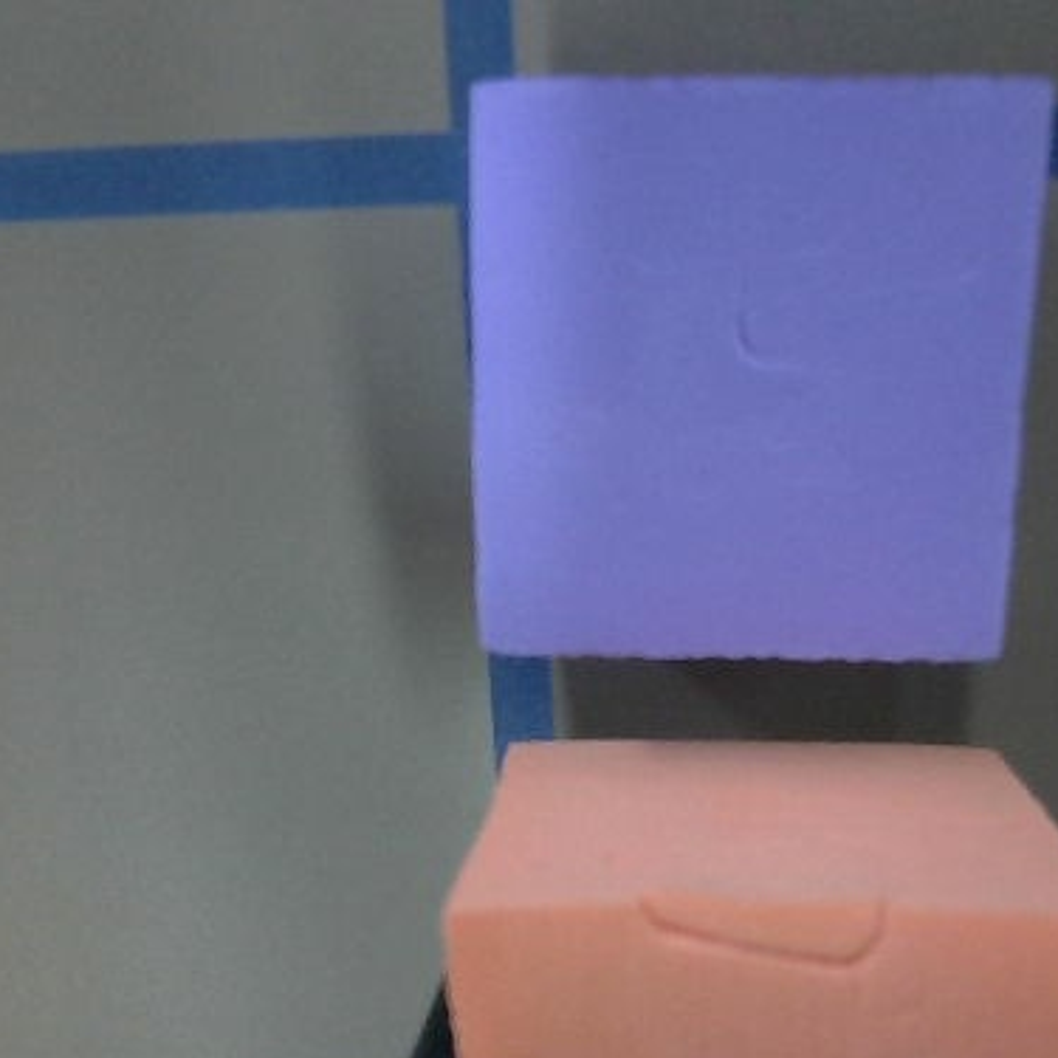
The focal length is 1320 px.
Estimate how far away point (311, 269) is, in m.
0.197
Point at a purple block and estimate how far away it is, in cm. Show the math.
Pixel: (751, 289)
Opposite edges: (761, 80), (761, 655)
Apparent span = 655 − 80 = 575 px
Real span ≈ 5.9 cm
Depth = focal length × real span ÷ apparent span = 1320 × 5.9 ÷ 575 = 13.5 cm
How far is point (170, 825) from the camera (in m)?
0.224
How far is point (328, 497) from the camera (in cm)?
20.7
